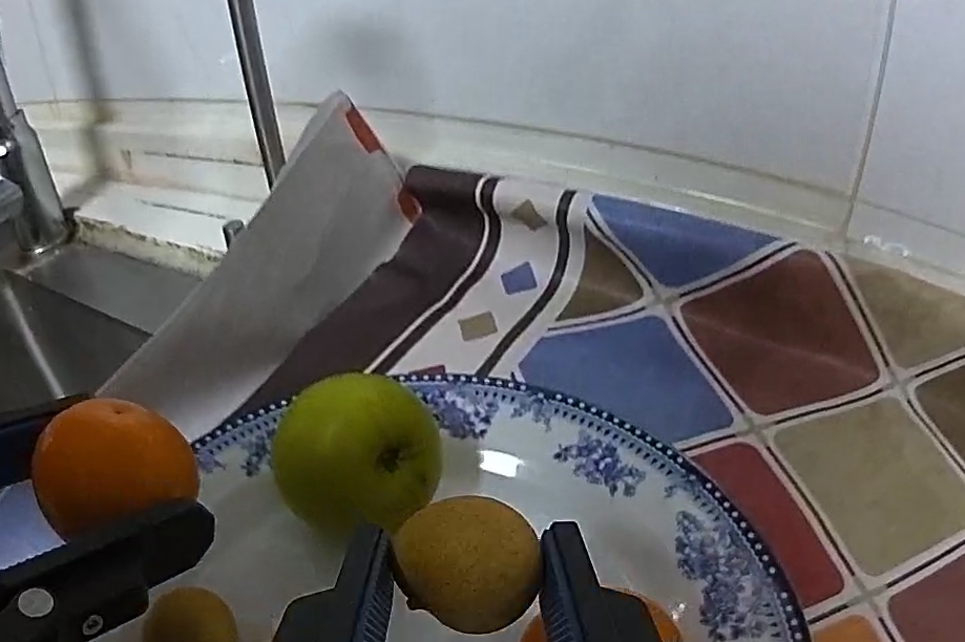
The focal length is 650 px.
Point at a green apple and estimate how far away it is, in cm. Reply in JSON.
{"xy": [359, 448], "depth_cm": 17.1}
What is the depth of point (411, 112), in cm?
31.0
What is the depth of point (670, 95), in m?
0.243
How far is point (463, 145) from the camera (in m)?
0.304
